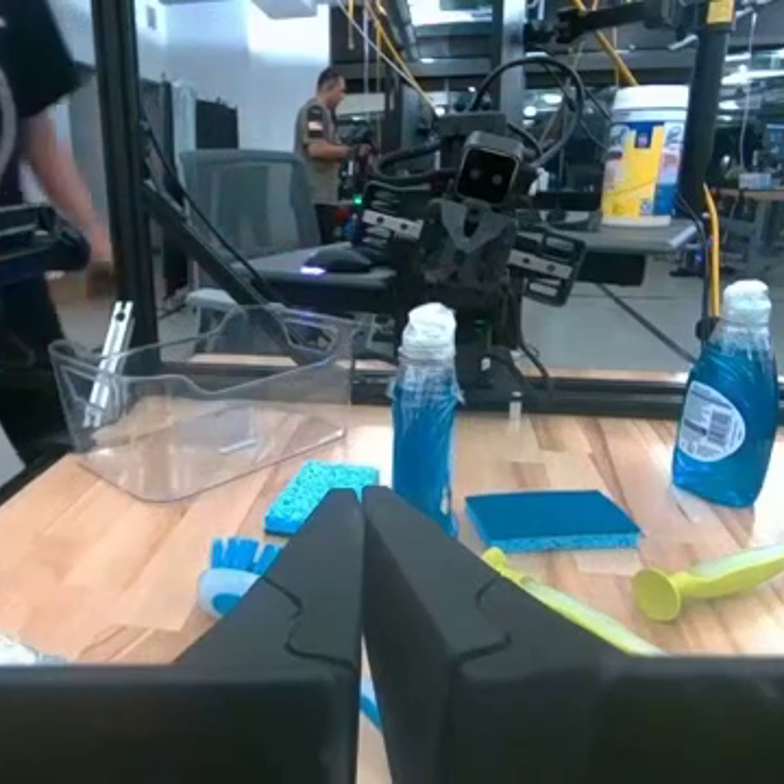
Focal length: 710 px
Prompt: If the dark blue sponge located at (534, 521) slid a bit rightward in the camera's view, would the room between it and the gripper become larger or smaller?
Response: Larger

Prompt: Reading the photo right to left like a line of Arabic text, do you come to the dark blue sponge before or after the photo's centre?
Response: Before

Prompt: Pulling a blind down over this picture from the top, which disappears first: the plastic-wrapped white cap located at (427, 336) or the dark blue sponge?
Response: The plastic-wrapped white cap

